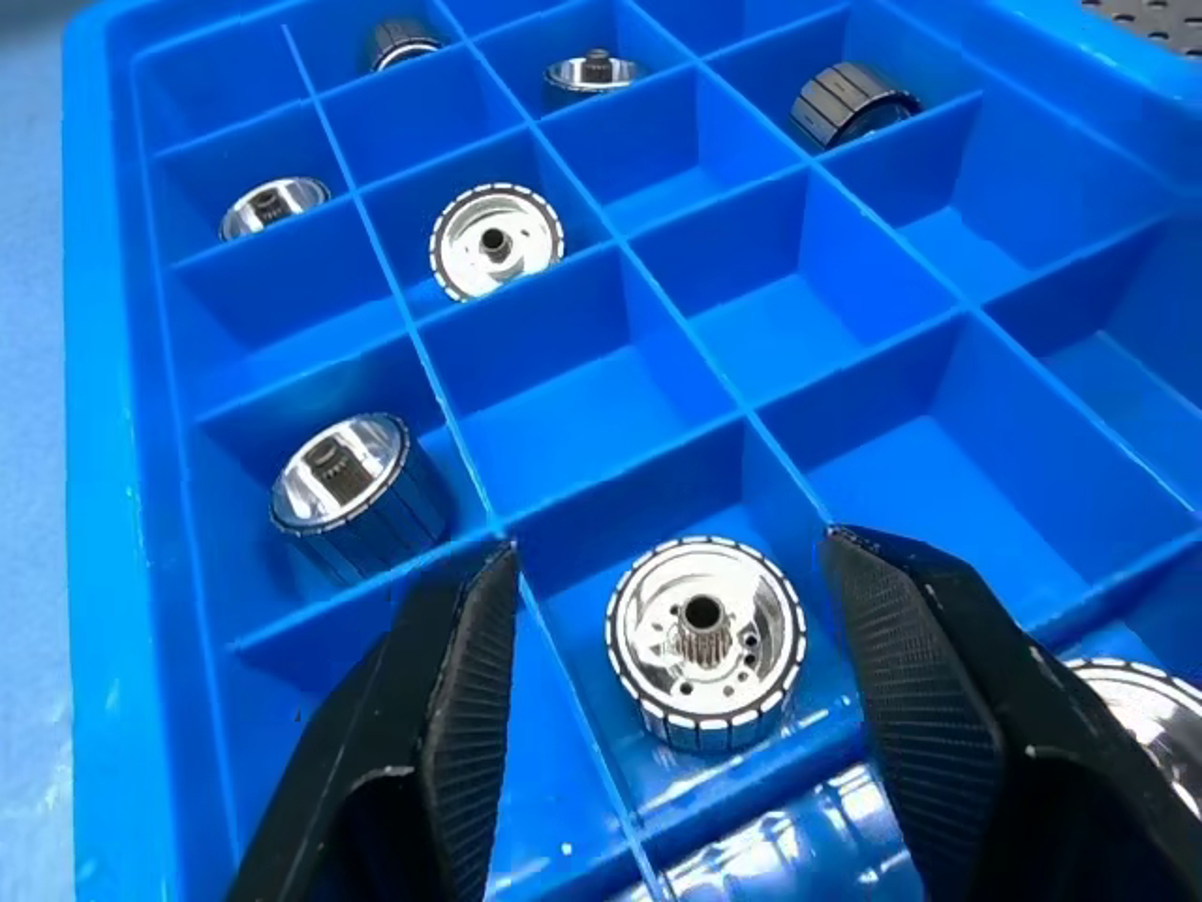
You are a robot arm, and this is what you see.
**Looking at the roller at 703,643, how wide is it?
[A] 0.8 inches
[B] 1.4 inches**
B

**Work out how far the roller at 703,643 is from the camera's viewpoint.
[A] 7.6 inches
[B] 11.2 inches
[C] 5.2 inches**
C

